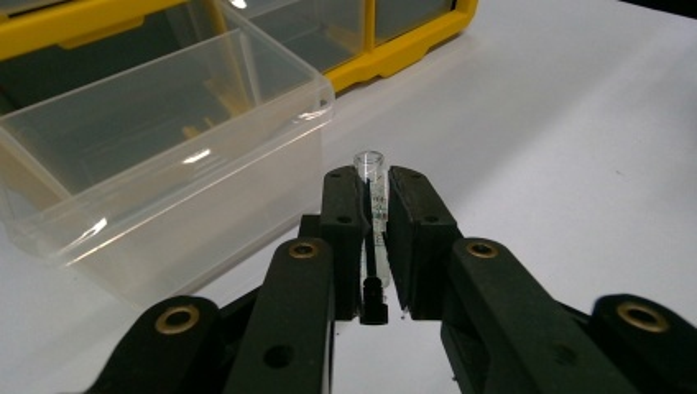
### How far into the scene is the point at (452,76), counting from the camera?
Approx. 0.325 metres.

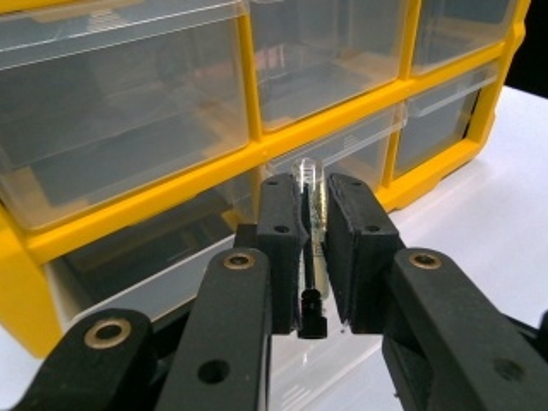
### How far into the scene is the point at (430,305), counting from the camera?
Approx. 0.061 metres.

